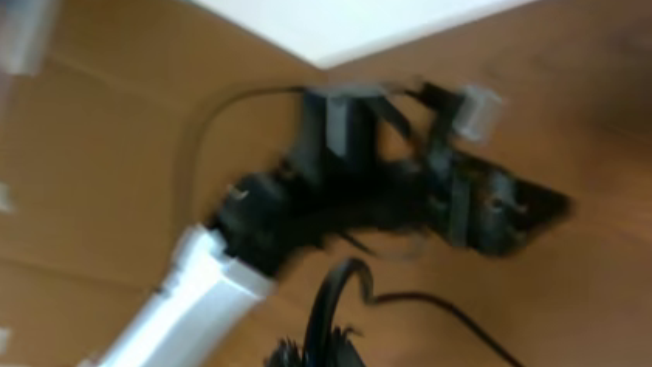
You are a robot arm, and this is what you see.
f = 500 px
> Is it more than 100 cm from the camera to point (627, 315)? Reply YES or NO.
NO
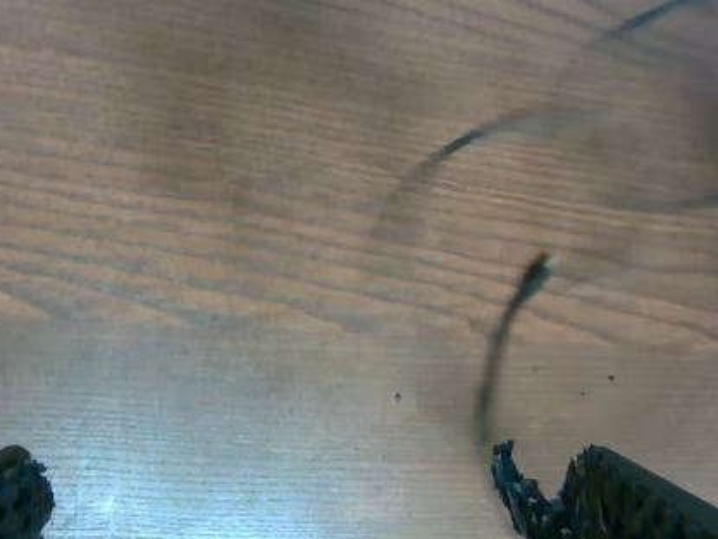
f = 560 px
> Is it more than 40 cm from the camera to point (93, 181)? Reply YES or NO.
NO
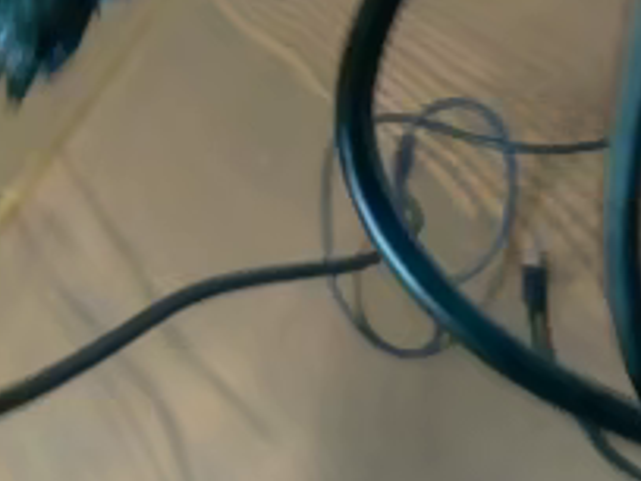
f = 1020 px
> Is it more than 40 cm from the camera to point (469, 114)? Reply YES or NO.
YES
